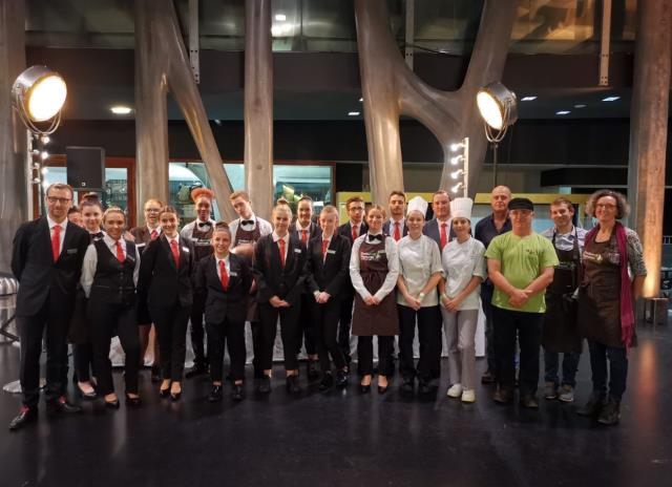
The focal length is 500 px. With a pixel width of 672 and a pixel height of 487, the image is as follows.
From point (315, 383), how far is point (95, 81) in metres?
5.22

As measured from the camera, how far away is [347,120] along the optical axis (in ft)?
30.0

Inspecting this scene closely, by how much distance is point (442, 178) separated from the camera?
673cm

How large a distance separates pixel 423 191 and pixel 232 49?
15.3 feet

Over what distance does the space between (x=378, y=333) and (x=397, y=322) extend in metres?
0.17

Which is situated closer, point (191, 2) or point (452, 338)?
point (452, 338)

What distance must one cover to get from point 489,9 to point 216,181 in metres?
4.27

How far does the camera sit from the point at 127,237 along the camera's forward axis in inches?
150

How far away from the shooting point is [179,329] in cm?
371

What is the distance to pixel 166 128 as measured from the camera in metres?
6.57

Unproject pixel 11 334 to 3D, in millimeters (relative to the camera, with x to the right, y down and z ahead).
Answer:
(-3357, 938, 5176)

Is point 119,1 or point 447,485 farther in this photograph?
point 119,1

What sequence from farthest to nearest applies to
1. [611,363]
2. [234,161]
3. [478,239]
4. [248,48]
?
[234,161] > [248,48] > [478,239] > [611,363]

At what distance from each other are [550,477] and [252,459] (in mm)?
1625

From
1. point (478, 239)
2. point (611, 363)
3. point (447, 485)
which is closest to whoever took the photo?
point (447, 485)

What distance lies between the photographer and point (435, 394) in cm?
389

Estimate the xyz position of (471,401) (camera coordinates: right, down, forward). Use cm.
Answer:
(101, 117, 371)

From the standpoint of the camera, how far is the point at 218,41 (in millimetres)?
7281

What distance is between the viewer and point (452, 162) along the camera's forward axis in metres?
6.54

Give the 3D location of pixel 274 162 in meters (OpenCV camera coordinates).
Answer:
(-1.12, -1.49, 9.16)

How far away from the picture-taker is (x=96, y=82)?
6.73m

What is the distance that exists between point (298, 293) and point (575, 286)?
6.66 ft
